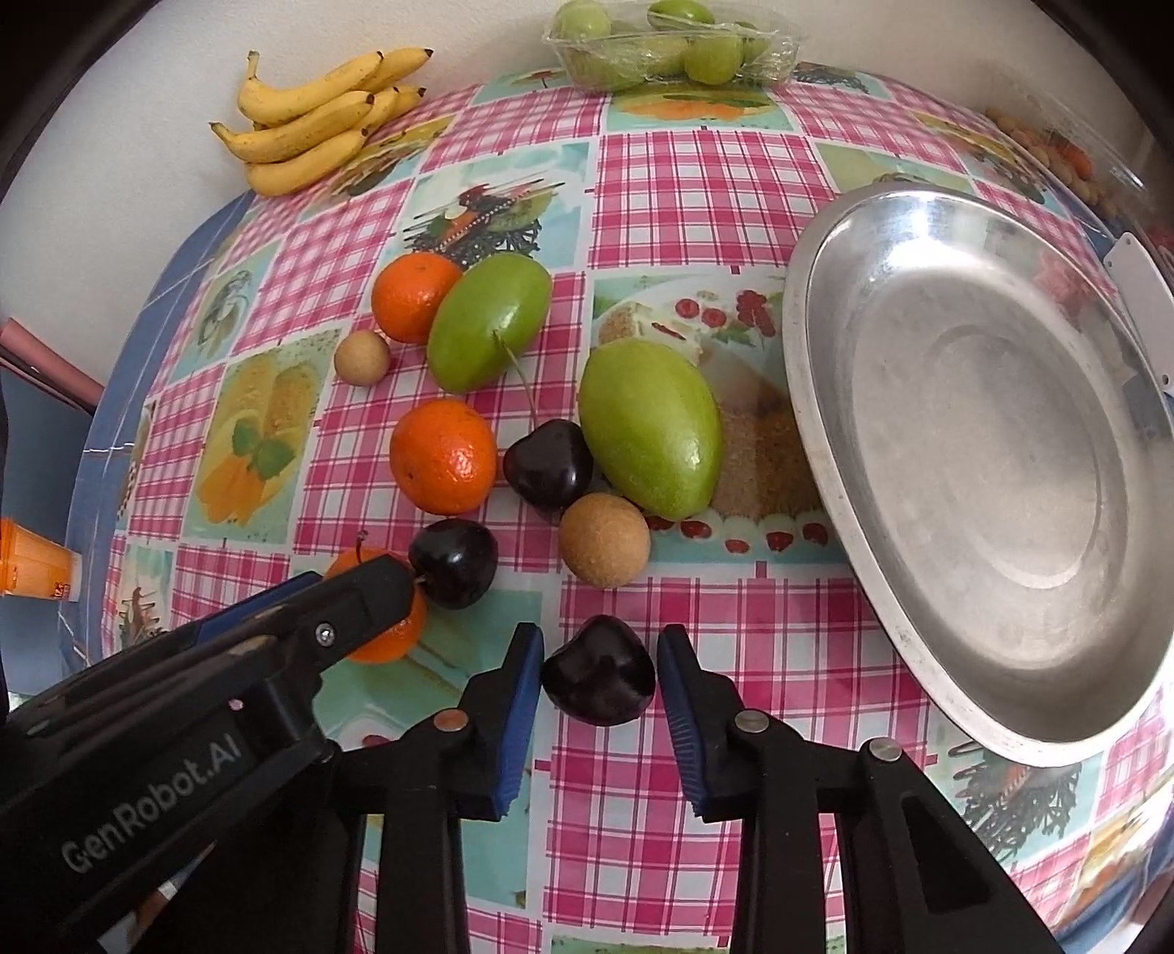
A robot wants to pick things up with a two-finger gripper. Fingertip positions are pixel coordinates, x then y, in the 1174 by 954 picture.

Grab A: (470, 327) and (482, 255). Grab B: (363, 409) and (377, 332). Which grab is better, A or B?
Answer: B

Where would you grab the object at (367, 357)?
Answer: [[358, 421], [379, 323]]

